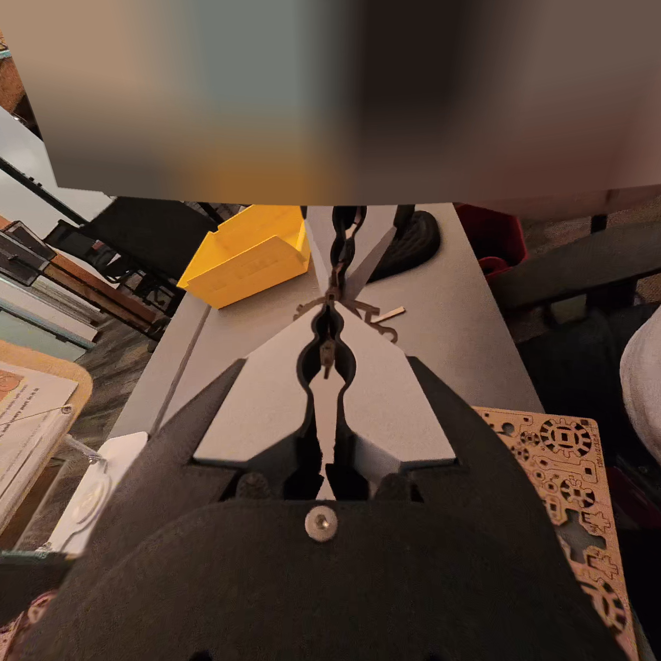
Give the range difference of the spot at <300, 277> relative to the spot at <595, 583>. Answer: The spot at <300, 277> is farther by 39.7 centimeters.
What's the camera depth reading for the spot at <410, 393>? Answer: Looks like 8.2 centimeters.
Checking: how far is the spot at <51, 203> from my camera right now? Answer: Its depth is about 152.8 centimeters.
I want to know how far the spot at <296, 553> is from the camera. Answer: Depth: 4.7 centimeters.
